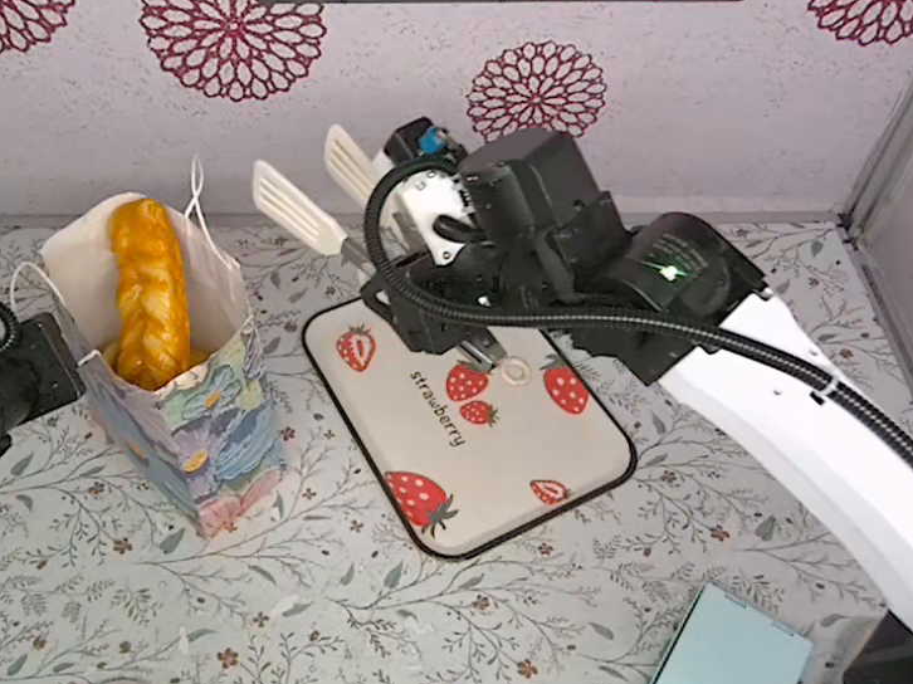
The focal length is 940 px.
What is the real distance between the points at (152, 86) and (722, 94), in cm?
69.4
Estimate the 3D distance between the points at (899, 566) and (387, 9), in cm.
79.2
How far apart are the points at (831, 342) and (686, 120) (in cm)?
32.3
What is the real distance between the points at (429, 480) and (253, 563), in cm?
20.2
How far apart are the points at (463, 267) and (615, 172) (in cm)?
69.9
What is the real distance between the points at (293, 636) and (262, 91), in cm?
62.7
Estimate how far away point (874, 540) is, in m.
0.462
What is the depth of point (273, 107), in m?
1.153
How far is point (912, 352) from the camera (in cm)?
117.1
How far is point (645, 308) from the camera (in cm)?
47.7
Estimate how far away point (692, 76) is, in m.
1.126
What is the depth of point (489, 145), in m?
0.546
